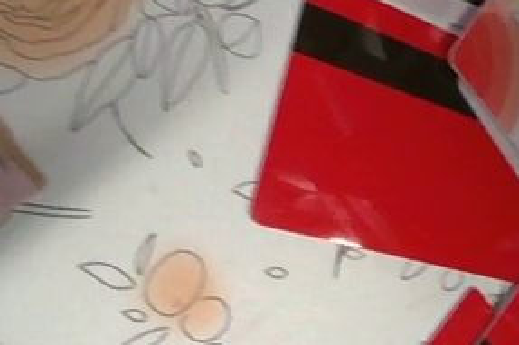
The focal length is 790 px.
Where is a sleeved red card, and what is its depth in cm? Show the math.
Pixel: (391, 181)
Edges: (390, 254), (446, 34)
Size in pixels = √((446 − 390)² + (254 − 34)²) = 227 px
Actual size ≈ 5.3 cm
Distance = focal length × actual size / size in pixels = 790 × 5.3 / 227 = 18.4 cm
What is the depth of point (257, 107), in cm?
15.8
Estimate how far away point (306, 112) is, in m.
0.165
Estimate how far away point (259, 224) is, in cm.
15.9
